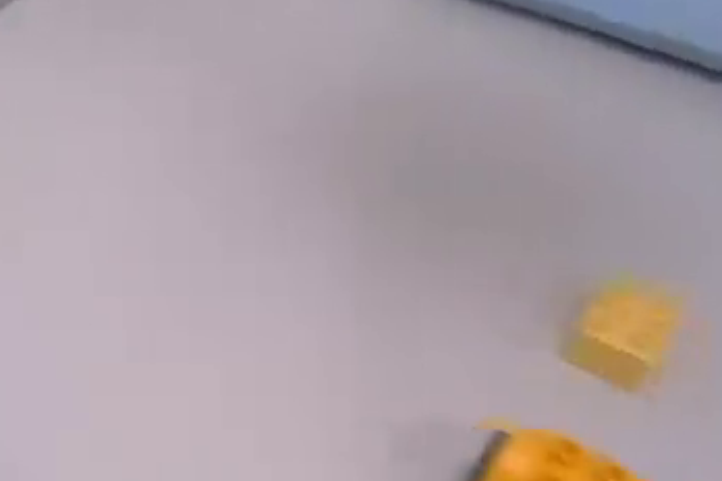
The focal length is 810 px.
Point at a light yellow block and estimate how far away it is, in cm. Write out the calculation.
Location: (621, 336)
Endpoints: (584, 309), (667, 351)
Span in the image = sqrt((667 - 584)^2 + (351 - 309)^2) = 93 px
Physical span: about 3.4 cm
Distance = focal length * physical span / span in the image = 810 * 3.4 / 93 = 29.6 cm
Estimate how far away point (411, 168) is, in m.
0.402
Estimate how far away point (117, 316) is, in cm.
32.7
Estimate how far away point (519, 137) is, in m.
0.425
